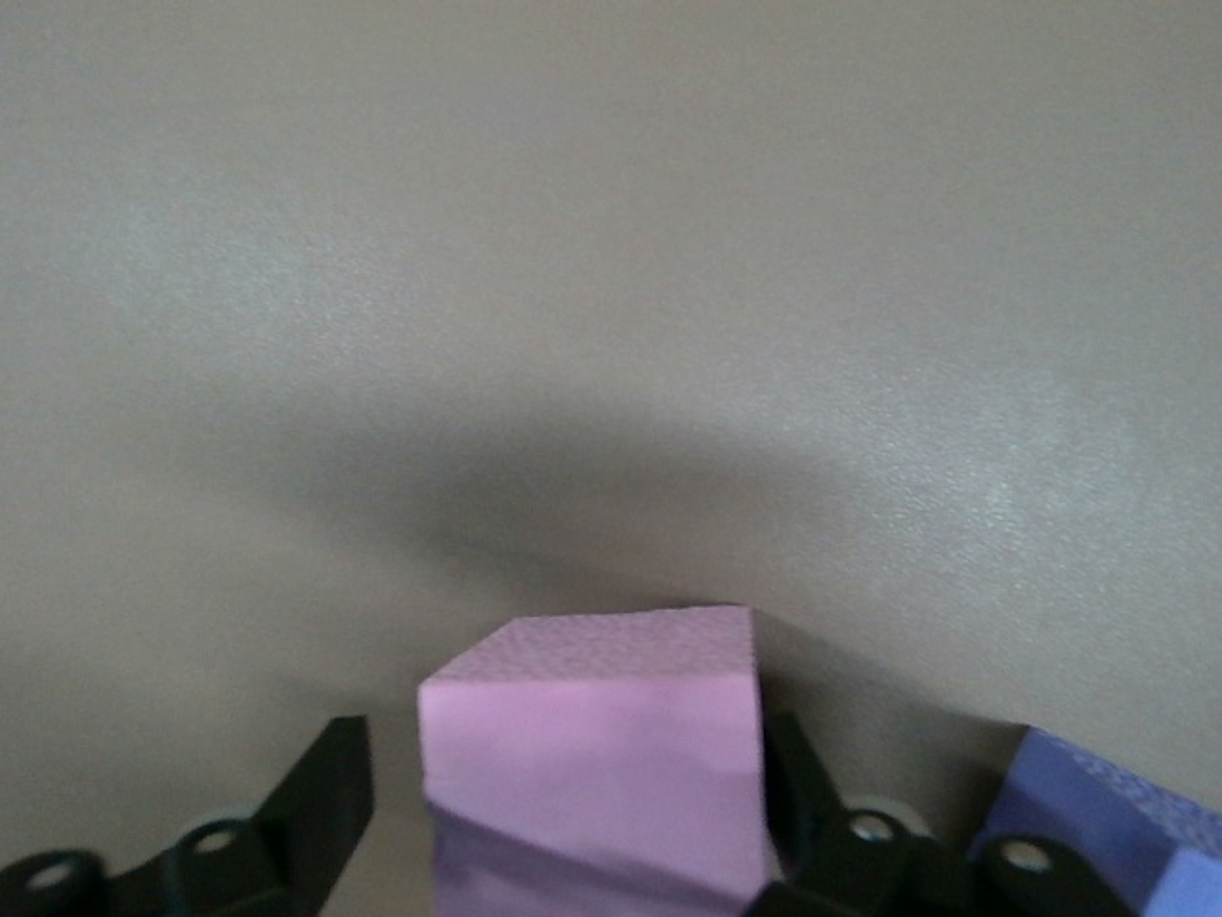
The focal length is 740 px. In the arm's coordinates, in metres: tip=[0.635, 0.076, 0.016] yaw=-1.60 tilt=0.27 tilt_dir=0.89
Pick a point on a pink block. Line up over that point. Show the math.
Pink block: at (592, 740)
Going straight down, the gripper lands at: (567, 730)
Gap right in the image ~ 0.018 m
Gap up in the image ~ 0.014 m
Image right, in the arm's axes = (cos(yaw), sin(yaw)) = (cos(-1.60), sin(-1.60)) = (-0.029, -1.000)
Image up, in the arm's axes = (-sin(yaw), cos(yaw)) = (1.000, -0.029)
Move = gap right * image right + gap up * image up = 0.018 * (-0.029, -1.000) + 0.014 * (1.000, -0.029) = (0.013, -0.018) m
Target = tip + move = (0.635, 0.076) + (0.013, -0.018) = (0.648, 0.058) m
Distance to move = sqrt(0.013**2 + (-0.018)**2) = 0.022 m
Lined up to begin with (within 0.02 m)? 0.022 >= 0.02, so no
